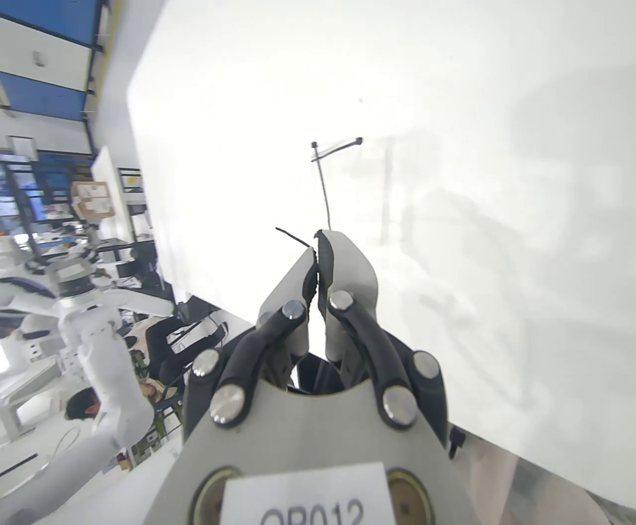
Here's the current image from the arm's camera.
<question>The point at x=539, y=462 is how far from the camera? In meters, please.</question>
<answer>0.166 m</answer>
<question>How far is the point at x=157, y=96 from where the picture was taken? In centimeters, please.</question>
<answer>49.3 cm</answer>
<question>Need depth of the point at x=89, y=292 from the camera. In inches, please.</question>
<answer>20.6 in</answer>
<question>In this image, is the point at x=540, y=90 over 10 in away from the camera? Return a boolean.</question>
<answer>false</answer>
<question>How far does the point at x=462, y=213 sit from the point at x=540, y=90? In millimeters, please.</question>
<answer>80 mm</answer>
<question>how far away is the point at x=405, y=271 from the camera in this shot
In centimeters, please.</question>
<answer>20.7 cm</answer>
